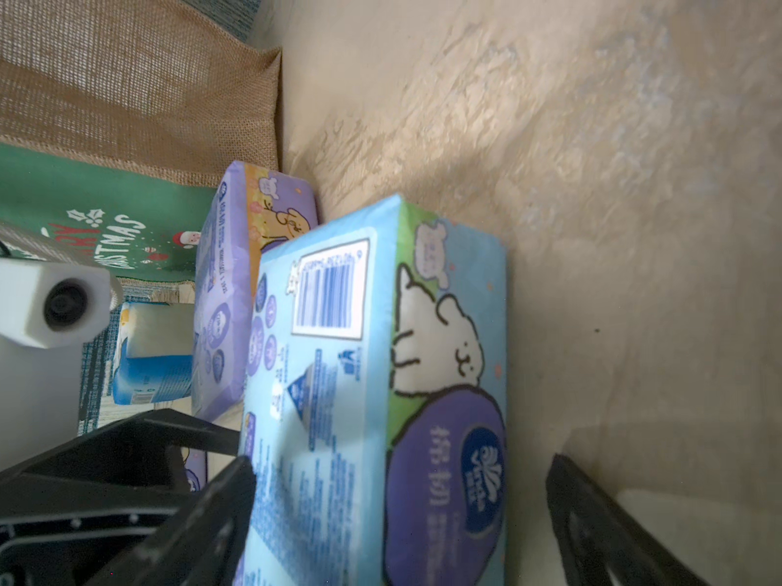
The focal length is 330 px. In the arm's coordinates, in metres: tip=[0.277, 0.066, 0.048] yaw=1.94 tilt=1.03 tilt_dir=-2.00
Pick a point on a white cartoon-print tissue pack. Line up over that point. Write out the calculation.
White cartoon-print tissue pack: pixel (373, 430)
Spot straight below the gripper: (403, 478)
Offset right in the image: about 0.010 m (as if seen from straight overhead; perspective puts the point's pixel left of the landing spot)
Offset up in the image: about 0.017 m
Image right, in the arm's axes = (cos(yaw), sin(yaw)) = (cos(1.94), sin(1.94)) = (-0.361, 0.933)
Image up, in the arm's axes = (-sin(yaw), cos(yaw)) = (-0.933, -0.361)
Move = offset right * image right + offset up * image up = 0.010 * (-0.361, 0.933) + 0.017 * (-0.933, -0.361) = (-0.019, 0.003) m
New position = tip + move = (0.277, 0.066) + (-0.019, 0.003) = (0.258, 0.069) m
Length of the move = sqrt((-0.019)^2 + 0.003^2) = 0.019 m
Already lined up (within 0.02 m)? 0.019 < 0.02, so yes
